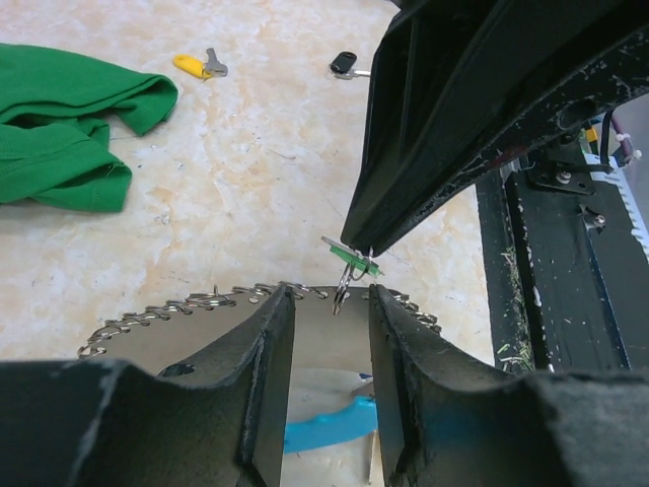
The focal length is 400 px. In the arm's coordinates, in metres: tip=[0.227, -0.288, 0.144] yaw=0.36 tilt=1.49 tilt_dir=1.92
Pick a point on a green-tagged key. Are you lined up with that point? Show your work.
Green-tagged key: pixel (356, 261)
Where the gripper would land if it went straight down: (317, 390)
Gap right in the image ≈ 0.009 m
Gap up in the image ≈ 0.014 m
Image right, in the arm's axes = (cos(yaw), sin(yaw)) = (cos(0.36), sin(0.36)) = (0.936, 0.352)
Image up, in the arm's axes = (-sin(yaw), cos(yaw)) = (-0.352, 0.936)
Move = gap right · image right + gap up · image up = 0.009 · (0.936, 0.352) + 0.014 · (-0.352, 0.936) = (0.003, 0.016) m
New position = tip + move = (0.227, -0.288) + (0.003, 0.016) = (0.230, -0.272) m
Distance to move = √(0.003² + 0.016²) = 0.016 m
Lined up (within 0.02 m)? 0.016 < 0.02, so yes
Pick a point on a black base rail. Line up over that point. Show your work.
Black base rail: pixel (569, 284)
Where the gripper would land if it went straight down: (317, 390)
Gap right in the image ≈ 0.212 m
Gap up in the image ≈ 0.094 m
Image right, in the arm's axes = (cos(yaw), sin(yaw)) = (cos(0.36), sin(0.36)) = (0.936, 0.352)
Image up, in the arm's axes = (-sin(yaw), cos(yaw)) = (-0.352, 0.936)
Move = gap right · image right + gap up · image up = 0.212 · (0.936, 0.352) + 0.094 · (-0.352, 0.936) = (0.165, 0.163) m
New position = tip + move = (0.227, -0.288) + (0.165, 0.163) = (0.392, -0.125) m
Distance to move = √(0.165² + 0.163²) = 0.232 m
Lined up before moving (within 0.02 m)? 0.232 ≥ 0.02, so no
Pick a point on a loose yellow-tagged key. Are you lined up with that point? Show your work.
Loose yellow-tagged key: pixel (191, 66)
Where the gripper would land if it went straight down: (317, 390)
Gap right in the image ≈ -0.143 m
Gap up in the image ≈ 0.329 m
Image right, in the arm's axes = (cos(yaw), sin(yaw)) = (cos(0.36), sin(0.36)) = (0.936, 0.352)
Image up, in the arm's axes = (-sin(yaw), cos(yaw)) = (-0.352, 0.936)
Move = gap right · image right + gap up · image up = -0.143 · (0.936, 0.352) + 0.329 · (-0.352, 0.936) = (-0.250, 0.258) m
New position = tip + move = (0.227, -0.288) + (-0.250, 0.258) = (-0.023, -0.030) m
Distance to move = √((-0.250)² + 0.258²) = 0.359 m
Lined up (within 0.02 m)? 0.359 ≥ 0.02, so no
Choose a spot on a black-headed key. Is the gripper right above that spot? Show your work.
Black-headed key: pixel (346, 64)
Where the gripper would land if it went straight down: (317, 390)
Gap right in the image ≈ 0.026 m
Gap up in the image ≈ 0.369 m
Image right, in the arm's axes = (cos(yaw), sin(yaw)) = (cos(0.36), sin(0.36)) = (0.936, 0.352)
Image up, in the arm's axes = (-sin(yaw), cos(yaw)) = (-0.352, 0.936)
Move = gap right · image right + gap up · image up = 0.026 · (0.936, 0.352) + 0.369 · (-0.352, 0.936) = (-0.106, 0.355) m
New position = tip + move = (0.227, -0.288) + (-0.106, 0.355) = (0.121, 0.067) m
Distance to move = √((-0.106)² + 0.355²) = 0.370 m
Lined up (within 0.02 m)? 0.370 ≥ 0.02, so no
